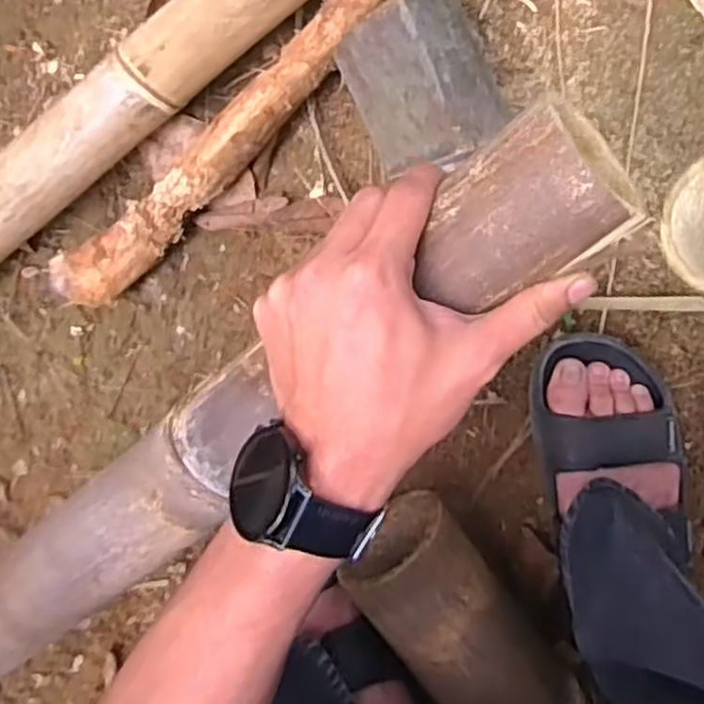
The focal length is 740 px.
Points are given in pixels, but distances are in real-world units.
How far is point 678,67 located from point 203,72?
1.185ft

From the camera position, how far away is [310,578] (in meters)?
0.325

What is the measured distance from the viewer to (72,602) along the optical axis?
0.507 m

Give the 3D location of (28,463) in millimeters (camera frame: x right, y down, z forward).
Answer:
(-283, 89, 728)

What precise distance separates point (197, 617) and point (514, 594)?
0.376m

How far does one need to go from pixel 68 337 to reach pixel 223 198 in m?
0.190

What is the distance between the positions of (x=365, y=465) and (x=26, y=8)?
518 millimetres

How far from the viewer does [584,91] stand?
538 mm

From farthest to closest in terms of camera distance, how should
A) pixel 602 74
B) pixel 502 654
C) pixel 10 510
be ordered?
pixel 10 510 → pixel 502 654 → pixel 602 74

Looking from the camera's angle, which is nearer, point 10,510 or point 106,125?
point 106,125

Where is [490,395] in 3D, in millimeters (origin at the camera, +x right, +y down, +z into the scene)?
(117, 31, 617)

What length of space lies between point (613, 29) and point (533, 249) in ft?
1.101

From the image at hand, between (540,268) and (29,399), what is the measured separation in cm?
54.9

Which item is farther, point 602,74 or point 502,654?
point 502,654

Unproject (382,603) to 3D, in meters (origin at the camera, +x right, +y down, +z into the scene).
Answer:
(0.026, 0.168, 0.565)

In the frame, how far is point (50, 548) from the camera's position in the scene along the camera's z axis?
497 millimetres

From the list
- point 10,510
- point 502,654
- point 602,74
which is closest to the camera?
point 602,74

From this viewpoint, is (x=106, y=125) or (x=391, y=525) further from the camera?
(x=391, y=525)

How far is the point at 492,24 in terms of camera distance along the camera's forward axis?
0.534 meters

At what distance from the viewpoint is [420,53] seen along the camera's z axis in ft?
1.520

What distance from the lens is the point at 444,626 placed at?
0.560 metres

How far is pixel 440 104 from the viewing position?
47.1cm

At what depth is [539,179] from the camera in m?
0.273
